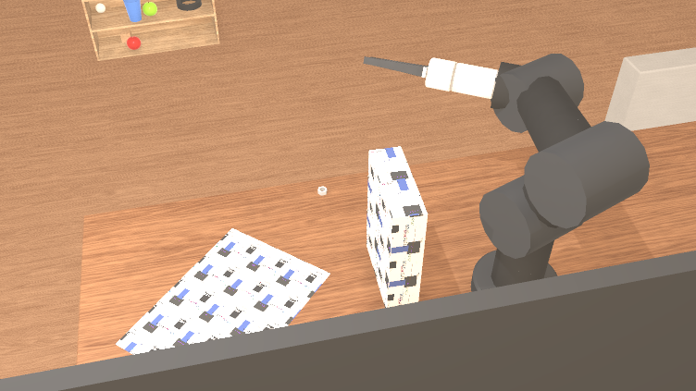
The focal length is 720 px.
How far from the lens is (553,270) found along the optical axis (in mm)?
1184

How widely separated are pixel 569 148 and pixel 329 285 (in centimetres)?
47.8

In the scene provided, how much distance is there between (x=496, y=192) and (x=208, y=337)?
49.5cm

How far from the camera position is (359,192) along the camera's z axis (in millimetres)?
1373

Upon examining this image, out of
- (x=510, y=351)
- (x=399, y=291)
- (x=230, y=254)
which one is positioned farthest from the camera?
(x=230, y=254)

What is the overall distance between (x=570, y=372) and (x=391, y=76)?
2.333 meters

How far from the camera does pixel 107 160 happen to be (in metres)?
2.530

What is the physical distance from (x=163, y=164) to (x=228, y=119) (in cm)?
32.5

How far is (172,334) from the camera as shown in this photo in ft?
3.704

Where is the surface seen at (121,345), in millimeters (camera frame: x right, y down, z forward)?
(-352, 233, 1113)

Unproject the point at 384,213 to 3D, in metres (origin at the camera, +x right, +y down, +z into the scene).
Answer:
(0.054, 0.027, 1.069)

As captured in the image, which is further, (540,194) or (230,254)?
(230,254)

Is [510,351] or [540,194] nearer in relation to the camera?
[510,351]

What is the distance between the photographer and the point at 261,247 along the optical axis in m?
1.267

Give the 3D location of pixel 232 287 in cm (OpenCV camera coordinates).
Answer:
(-19.2, 15.4, 119.9)

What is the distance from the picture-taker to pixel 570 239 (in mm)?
1283

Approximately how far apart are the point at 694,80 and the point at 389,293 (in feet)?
4.306

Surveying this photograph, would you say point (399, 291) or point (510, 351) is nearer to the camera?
point (510, 351)

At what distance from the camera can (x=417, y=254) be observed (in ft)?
3.541

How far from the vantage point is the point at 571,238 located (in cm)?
128.6

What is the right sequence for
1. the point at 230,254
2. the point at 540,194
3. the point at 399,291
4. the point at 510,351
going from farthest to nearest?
the point at 230,254 > the point at 399,291 > the point at 540,194 > the point at 510,351

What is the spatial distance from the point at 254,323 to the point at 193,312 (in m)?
0.103

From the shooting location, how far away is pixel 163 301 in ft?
3.860
